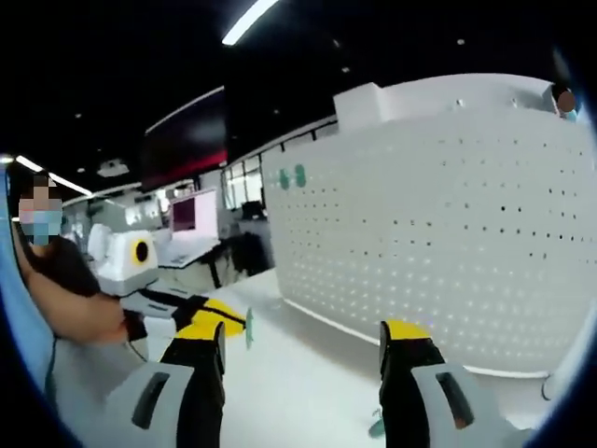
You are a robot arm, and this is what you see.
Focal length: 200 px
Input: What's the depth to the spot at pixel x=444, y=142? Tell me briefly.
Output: Close to 0.176 meters.
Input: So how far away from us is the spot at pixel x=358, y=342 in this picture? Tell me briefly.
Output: I'd say 0.326 meters.
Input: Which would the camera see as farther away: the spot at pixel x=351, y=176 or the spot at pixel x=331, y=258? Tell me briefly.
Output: The more distant is the spot at pixel x=331, y=258.
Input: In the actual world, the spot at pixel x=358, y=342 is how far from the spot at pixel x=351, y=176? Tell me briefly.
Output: I'd say 0.300 meters.
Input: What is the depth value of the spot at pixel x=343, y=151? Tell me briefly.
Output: The camera is 0.291 meters from the spot at pixel x=343, y=151.
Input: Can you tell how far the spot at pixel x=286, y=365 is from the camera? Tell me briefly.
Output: It's 0.289 meters away.
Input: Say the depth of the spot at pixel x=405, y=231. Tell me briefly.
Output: Approximately 0.246 meters.
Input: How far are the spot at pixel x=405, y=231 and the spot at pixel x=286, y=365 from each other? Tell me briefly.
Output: The distance is about 0.293 meters.
